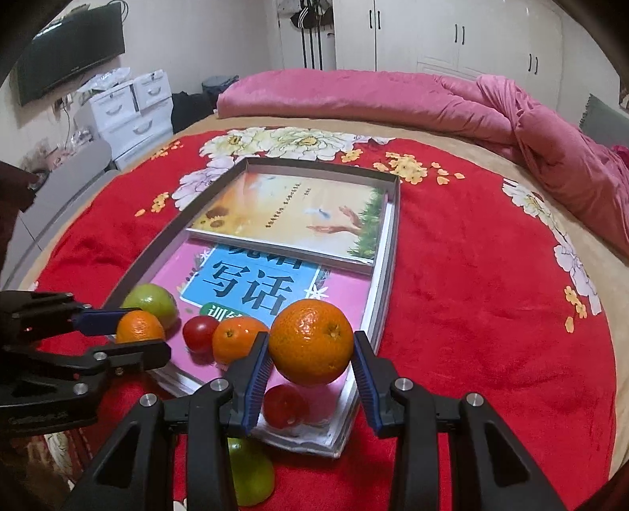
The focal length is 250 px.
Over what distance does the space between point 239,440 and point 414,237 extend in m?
0.237

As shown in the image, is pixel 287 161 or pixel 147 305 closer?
pixel 147 305

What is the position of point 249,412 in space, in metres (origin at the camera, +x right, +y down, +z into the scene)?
(-0.022, 0.052, 0.067)

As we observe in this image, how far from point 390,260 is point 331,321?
109 millimetres

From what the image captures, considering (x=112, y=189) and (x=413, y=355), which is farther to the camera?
(x=112, y=189)

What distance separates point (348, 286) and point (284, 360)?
0.118m

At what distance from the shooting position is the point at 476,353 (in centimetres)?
15.1

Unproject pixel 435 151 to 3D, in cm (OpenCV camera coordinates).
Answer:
(22.0, -19.5, 37.9)

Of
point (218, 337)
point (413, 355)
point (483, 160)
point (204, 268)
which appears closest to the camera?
point (218, 337)

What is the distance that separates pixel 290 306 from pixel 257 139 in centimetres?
42.3

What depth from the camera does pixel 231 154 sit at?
1.328 ft

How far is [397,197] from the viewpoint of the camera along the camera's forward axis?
10.11 inches

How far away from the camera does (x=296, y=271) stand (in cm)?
21.9

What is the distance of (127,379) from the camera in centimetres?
14.4

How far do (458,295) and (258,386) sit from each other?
18.3 cm

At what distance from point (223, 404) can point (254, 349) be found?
3.3 cm

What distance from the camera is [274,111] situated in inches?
24.65

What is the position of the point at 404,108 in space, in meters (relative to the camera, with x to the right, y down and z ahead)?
(0.232, -0.386, 0.521)

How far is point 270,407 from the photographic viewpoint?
0.118 metres

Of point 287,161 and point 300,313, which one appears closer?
point 300,313

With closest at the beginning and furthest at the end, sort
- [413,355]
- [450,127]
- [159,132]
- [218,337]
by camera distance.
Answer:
[218,337]
[413,355]
[450,127]
[159,132]

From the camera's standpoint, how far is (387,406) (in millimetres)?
67

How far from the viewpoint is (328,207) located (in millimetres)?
276
